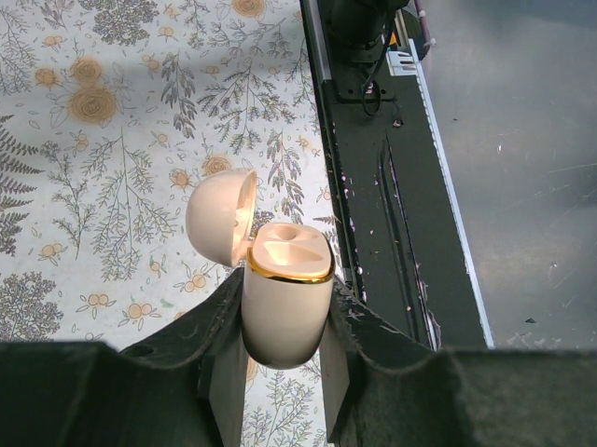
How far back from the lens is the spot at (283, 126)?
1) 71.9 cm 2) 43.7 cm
2

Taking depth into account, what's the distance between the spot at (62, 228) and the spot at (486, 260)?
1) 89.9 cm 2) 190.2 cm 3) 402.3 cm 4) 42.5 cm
4

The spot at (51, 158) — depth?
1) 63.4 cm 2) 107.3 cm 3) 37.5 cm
3

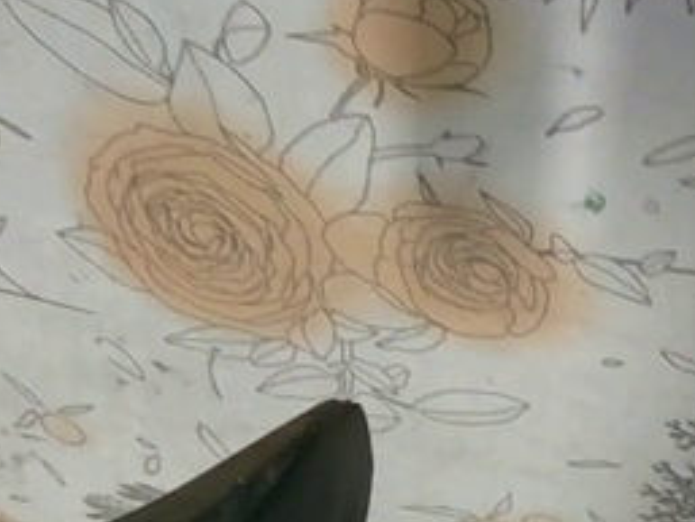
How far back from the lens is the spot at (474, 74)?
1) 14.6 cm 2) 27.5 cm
1

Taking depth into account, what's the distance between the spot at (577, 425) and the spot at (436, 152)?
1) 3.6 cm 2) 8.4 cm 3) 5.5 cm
3

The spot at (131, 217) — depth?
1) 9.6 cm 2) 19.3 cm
2

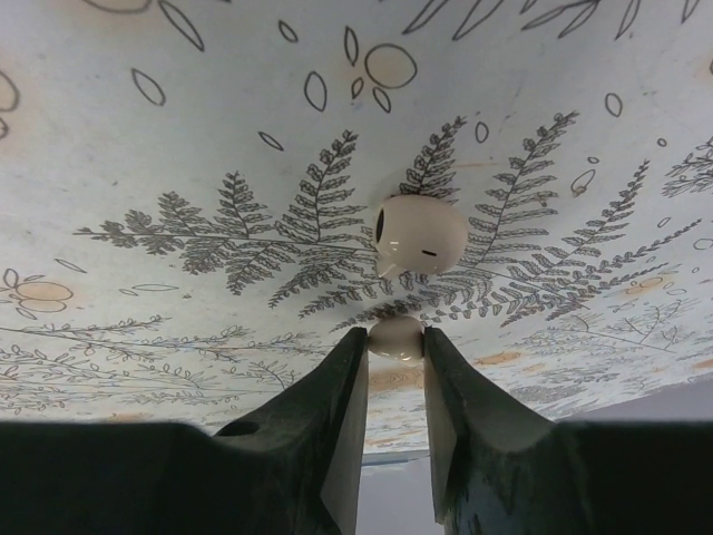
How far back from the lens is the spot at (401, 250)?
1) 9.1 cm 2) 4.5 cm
1

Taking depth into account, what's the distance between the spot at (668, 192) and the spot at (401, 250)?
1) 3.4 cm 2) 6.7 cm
2

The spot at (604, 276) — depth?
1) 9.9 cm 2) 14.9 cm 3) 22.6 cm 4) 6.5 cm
2

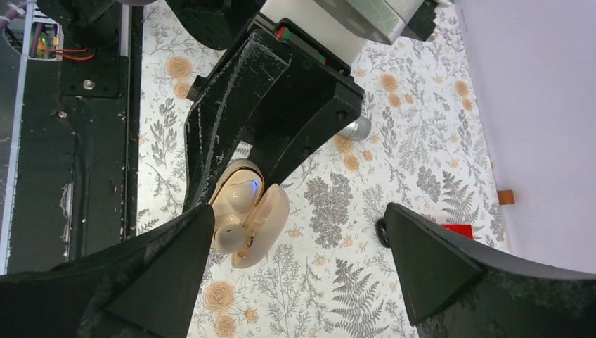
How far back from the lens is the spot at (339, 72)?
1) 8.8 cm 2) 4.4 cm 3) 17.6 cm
3

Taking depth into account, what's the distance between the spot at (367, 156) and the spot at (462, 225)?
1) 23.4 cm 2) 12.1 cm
1

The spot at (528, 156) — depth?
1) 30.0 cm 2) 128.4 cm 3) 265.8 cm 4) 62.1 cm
4

